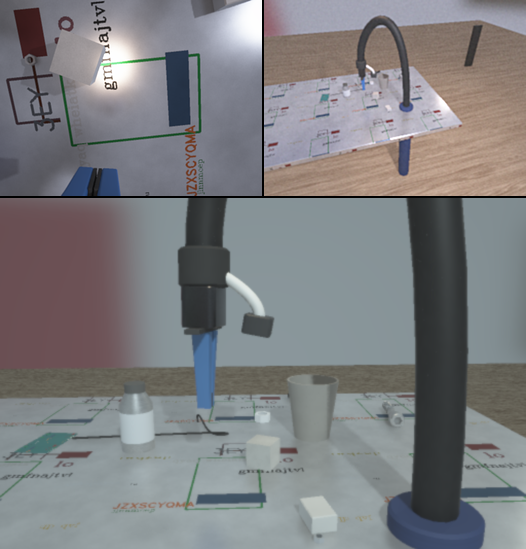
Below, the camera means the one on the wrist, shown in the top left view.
Query: Using the camera on the wrist, should the hand be nudged up or down to point right at the nut?
Result: up
Query: Using the camera on the wrist, should the hand be nudged up or down to point right at the block at (77, 58)?
Result: up
Query: For alignment with the nut, is a left correction of the hand required?
Result: yep
Query: Could you work out how far sideways the hand must move to line up with the block at (77, 58)?
Result: left by 2.1 centimetres
Query: Along the direction of approach, how far does the block at (77, 58) lie ahead of the tips?
Result: 5.1 centimetres
